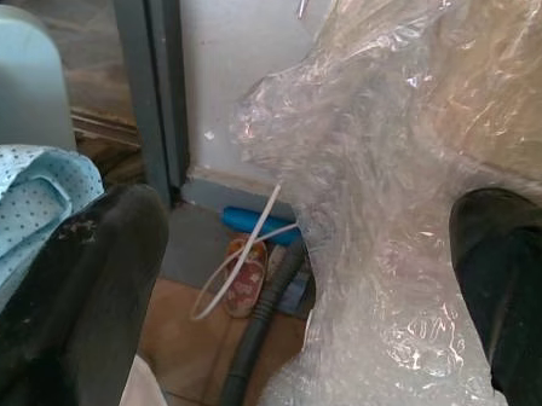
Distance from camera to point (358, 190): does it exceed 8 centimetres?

Yes.

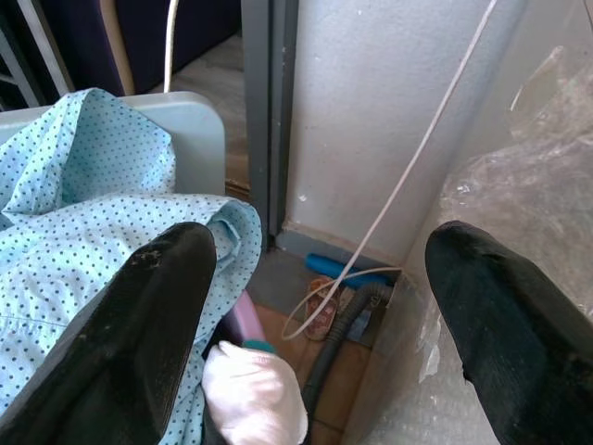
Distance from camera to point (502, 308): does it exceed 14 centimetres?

No.

